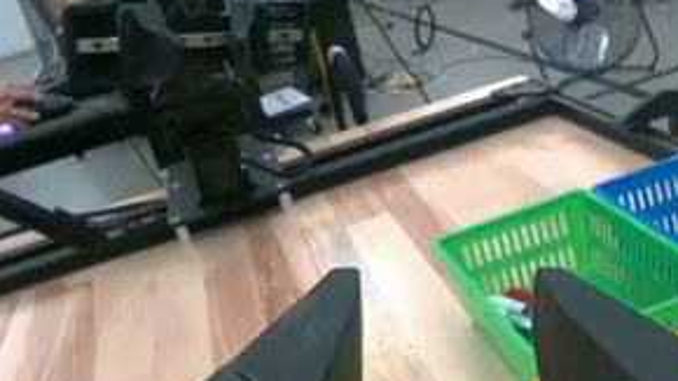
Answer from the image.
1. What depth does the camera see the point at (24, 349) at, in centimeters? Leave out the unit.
63.1
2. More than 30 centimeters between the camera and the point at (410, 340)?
yes
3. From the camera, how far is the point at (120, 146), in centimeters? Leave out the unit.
117.7
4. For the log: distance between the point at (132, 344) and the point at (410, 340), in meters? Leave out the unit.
0.227
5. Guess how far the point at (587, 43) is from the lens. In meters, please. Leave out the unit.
3.396
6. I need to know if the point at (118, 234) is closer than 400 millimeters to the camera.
no
